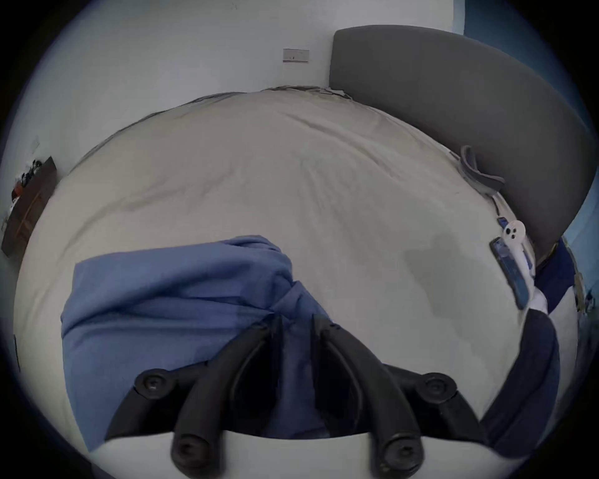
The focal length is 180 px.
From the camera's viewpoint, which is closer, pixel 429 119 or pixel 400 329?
pixel 400 329

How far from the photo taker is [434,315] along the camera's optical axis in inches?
5.11

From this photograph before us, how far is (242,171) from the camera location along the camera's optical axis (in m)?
0.242

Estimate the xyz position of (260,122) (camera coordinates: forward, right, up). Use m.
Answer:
(0.387, -0.103, 0.305)

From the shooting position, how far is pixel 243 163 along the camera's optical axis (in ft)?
0.842

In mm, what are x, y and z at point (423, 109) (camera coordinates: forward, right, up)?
(462, 493, 521)

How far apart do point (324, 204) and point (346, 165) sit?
110 millimetres

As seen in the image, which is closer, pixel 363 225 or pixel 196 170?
pixel 363 225

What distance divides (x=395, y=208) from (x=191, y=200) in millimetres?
273

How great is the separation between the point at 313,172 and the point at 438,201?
22.1 cm

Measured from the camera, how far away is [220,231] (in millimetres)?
176

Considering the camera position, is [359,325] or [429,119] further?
[429,119]

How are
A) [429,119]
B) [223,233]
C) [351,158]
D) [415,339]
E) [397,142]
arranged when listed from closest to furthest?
[415,339] → [223,233] → [351,158] → [397,142] → [429,119]

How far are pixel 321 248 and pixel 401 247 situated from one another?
0.303 ft

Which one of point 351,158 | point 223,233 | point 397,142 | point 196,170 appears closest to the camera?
point 223,233

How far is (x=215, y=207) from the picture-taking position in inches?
7.71

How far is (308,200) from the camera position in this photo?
0.210 meters

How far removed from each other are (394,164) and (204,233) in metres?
0.338

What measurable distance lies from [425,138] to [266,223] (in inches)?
27.19

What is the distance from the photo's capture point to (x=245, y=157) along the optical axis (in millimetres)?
269

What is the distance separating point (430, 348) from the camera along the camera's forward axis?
0.109 m

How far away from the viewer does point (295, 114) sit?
0.442 m

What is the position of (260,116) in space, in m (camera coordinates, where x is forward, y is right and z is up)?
(0.425, -0.114, 0.360)
